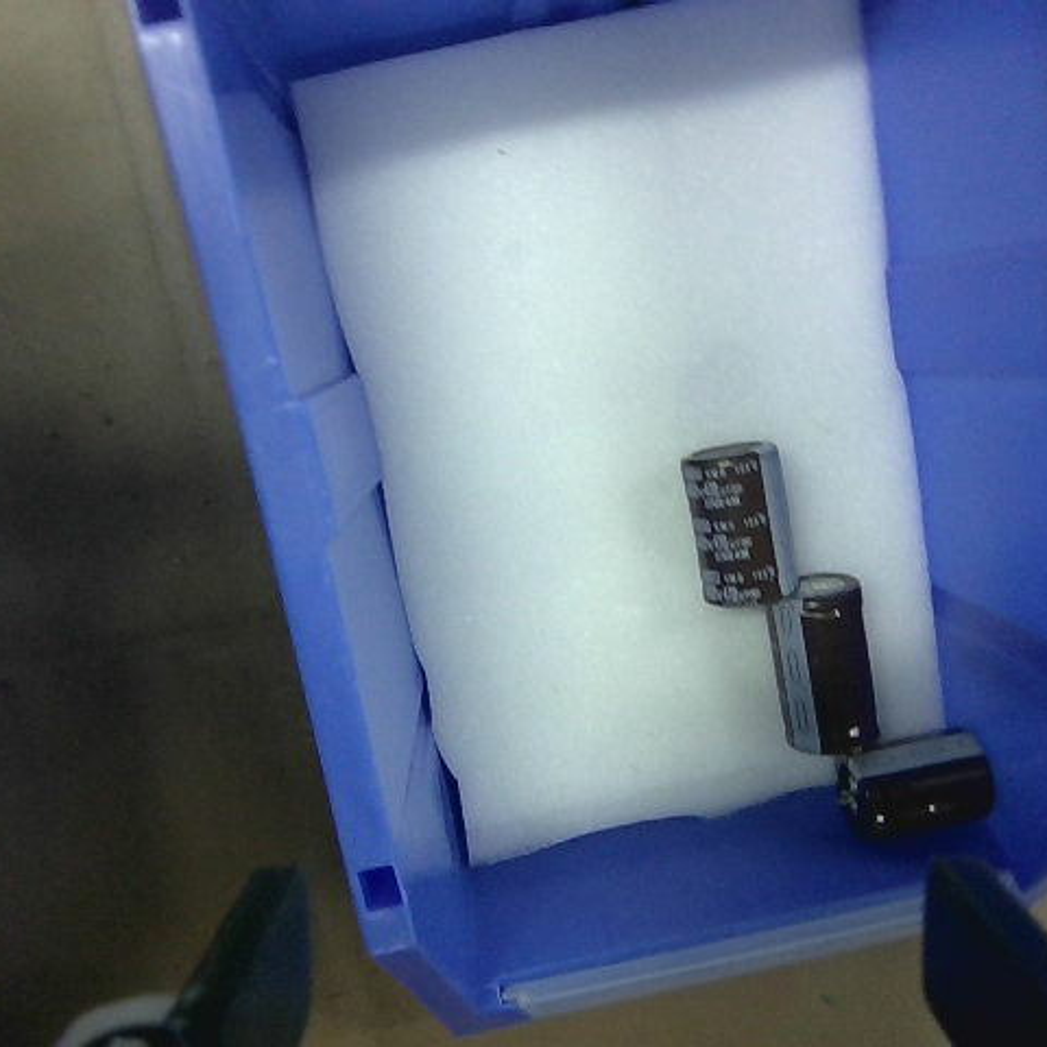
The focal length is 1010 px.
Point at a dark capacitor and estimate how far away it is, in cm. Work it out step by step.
Position in the image: (733, 480)
Edges: (727, 445), (755, 604)
Apparent size = √((755 - 727)² + (604 - 445)²) = 161 px
Actual size ≈ 5.0 cm
Depth = focal length · actual size / apparent size = 1010 · 5.0 / 161 = 31.4 cm
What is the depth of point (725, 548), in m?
0.306
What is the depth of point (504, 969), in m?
0.287
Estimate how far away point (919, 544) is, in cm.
33.1
